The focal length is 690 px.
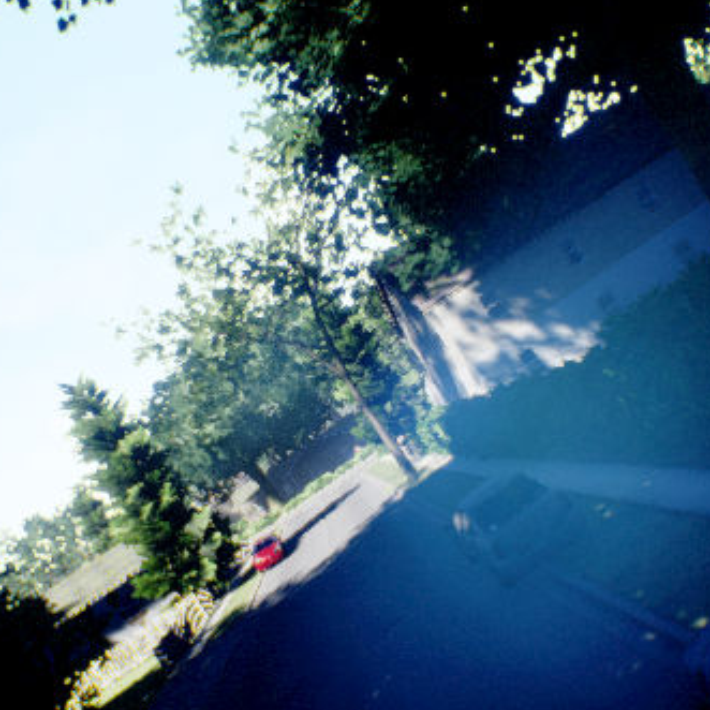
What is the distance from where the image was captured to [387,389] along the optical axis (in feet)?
174

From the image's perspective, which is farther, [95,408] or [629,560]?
[95,408]

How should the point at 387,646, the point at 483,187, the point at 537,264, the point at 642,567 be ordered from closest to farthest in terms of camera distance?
the point at 642,567, the point at 387,646, the point at 483,187, the point at 537,264

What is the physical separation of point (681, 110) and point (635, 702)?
22175 mm

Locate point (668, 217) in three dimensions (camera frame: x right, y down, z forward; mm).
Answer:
(16253, -7056, 36238)

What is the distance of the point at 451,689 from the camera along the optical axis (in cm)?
1051

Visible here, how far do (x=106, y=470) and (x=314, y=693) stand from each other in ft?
96.6

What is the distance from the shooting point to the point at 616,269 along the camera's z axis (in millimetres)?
35734

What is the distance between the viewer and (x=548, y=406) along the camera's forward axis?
63.5ft

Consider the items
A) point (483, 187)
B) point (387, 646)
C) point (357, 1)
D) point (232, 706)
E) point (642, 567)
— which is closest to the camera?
point (642, 567)

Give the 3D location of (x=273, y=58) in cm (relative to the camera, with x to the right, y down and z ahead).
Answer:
(-304, -1093, 2593)

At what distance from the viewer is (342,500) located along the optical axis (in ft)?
166

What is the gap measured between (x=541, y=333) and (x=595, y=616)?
26.3 meters

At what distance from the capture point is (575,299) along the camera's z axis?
35384mm

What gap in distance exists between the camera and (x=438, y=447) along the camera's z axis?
119 ft

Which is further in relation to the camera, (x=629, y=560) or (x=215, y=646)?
(x=215, y=646)

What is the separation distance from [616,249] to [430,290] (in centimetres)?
985

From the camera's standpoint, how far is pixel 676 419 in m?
13.1

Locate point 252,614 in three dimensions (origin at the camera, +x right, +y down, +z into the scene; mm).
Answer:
(-4378, 11065, 28638)

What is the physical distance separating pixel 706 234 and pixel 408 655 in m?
31.3

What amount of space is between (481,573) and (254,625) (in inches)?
554

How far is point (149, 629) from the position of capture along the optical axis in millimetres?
36288

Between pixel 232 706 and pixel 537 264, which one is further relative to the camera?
pixel 537 264
